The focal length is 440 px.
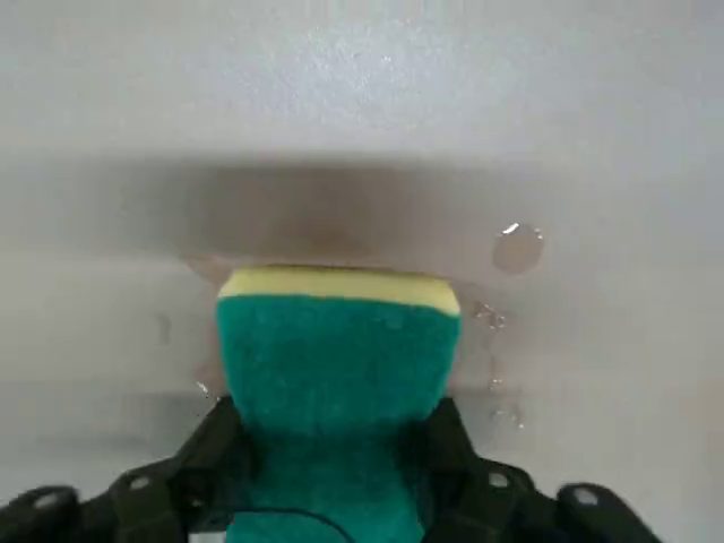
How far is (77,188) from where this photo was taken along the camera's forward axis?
0.444ft

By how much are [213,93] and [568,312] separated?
0.453 ft

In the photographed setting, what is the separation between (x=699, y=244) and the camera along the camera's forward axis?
151 mm

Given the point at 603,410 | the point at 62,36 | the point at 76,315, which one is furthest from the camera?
the point at 603,410

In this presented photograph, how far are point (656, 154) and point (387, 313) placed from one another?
10.4 centimetres

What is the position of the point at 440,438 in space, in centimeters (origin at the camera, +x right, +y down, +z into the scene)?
(2.0, 4.4, 11.7)

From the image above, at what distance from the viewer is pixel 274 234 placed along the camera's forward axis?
0.143m

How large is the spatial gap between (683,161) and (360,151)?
0.106 m

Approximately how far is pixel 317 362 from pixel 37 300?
0.333ft

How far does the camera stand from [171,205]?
0.138 meters

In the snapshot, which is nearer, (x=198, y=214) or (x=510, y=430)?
(x=198, y=214)

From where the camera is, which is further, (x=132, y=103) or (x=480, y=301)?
(x=480, y=301)

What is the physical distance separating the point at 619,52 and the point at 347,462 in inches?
5.79

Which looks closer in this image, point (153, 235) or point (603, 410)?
point (153, 235)

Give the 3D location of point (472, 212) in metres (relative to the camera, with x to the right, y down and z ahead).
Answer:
(0.035, -0.021, 0.143)

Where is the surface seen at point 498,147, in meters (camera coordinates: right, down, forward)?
(0.042, -0.041, 0.138)

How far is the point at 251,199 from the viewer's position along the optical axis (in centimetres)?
13.9

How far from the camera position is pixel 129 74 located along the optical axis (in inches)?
4.98

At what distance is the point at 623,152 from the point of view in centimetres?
14.0

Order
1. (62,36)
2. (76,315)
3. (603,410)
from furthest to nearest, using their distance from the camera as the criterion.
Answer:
(603,410) → (76,315) → (62,36)

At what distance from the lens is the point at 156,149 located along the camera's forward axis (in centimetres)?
13.3

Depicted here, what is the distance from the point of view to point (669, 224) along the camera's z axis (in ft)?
0.485

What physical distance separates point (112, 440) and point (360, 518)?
0.325ft
